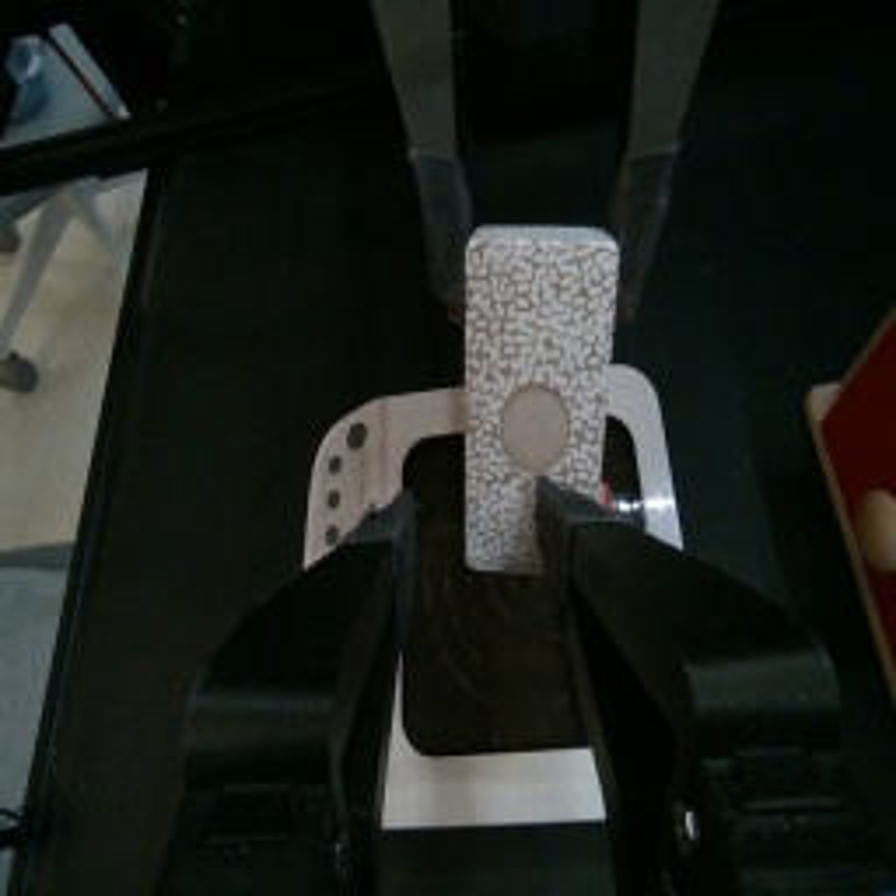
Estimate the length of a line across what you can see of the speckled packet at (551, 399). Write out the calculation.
Physical size ≈ 3.6 cm
Endpoints: (467, 399), (603, 399)
Size in the image = 603 − 467 = 136 px
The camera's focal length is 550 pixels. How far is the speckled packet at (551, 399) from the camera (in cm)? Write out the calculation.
Distance from the camera = focal length × physical size / size in the image = 550 × 3.6 / 136 = 14.6 cm
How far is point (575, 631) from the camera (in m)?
0.122
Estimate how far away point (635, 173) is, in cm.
14.0
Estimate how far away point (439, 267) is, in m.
0.148
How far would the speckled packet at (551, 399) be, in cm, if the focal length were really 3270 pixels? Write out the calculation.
Distance from the camera = focal length × physical size / size in the image = 3270 × 3.6 / 136 = 86.6 cm
